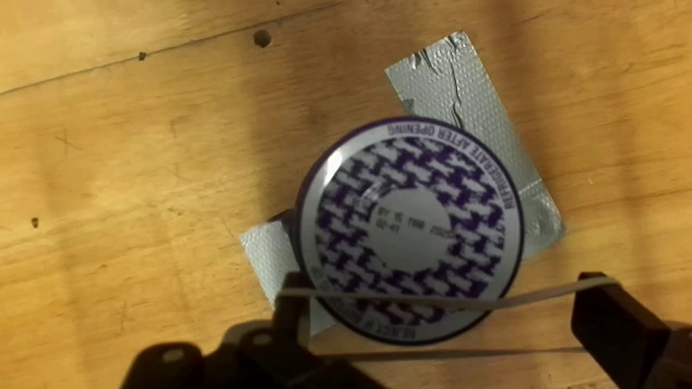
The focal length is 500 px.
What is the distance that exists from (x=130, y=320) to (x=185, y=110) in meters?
0.12

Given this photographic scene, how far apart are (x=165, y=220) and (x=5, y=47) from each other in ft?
0.44

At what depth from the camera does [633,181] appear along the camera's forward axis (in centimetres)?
26.3

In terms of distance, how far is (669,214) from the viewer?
26.2cm

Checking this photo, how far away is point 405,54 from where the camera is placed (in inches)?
10.69

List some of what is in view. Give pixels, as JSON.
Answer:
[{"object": "lid", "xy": [409, 230]}]

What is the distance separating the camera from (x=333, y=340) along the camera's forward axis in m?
0.28

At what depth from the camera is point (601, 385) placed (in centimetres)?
26.5

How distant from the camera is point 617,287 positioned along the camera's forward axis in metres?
0.14

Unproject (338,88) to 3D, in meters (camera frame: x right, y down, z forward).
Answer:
(-0.004, -0.057, 0.274)

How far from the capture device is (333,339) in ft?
0.90

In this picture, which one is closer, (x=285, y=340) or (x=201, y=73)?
(x=285, y=340)

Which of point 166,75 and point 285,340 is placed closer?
point 285,340

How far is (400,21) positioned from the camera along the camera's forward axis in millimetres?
271

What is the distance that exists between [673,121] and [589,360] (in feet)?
0.44

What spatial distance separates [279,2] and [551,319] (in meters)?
0.23

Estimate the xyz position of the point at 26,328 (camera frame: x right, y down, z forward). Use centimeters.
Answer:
(-18.6, 7.8, 28.8)

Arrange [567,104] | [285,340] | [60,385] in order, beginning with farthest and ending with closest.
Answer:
[60,385], [567,104], [285,340]
